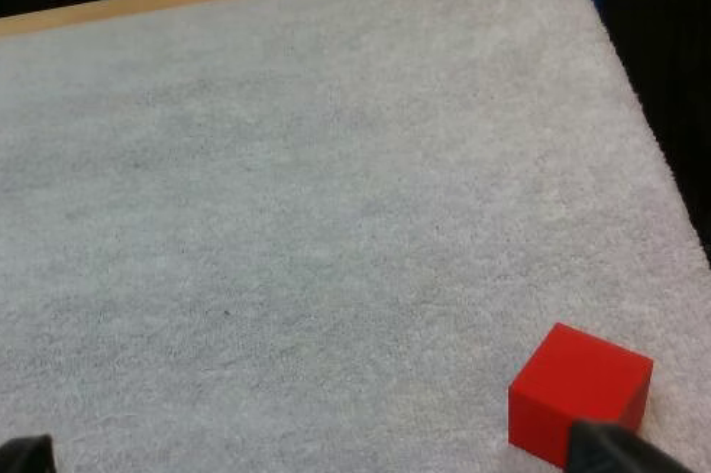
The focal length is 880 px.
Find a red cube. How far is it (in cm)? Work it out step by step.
Position in the image: (577, 375)
Opposite edges: (516, 377), (639, 426)
Size in the image = sqrt((639 - 516)**2 + (426 - 377)**2) = 132 px
True size ~ 5.2 cm
Distance = focal length * true size / size in the image = 880 * 5.2 / 132 = 34.7 cm
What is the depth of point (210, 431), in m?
0.397
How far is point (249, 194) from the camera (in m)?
0.511
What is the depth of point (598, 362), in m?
0.340
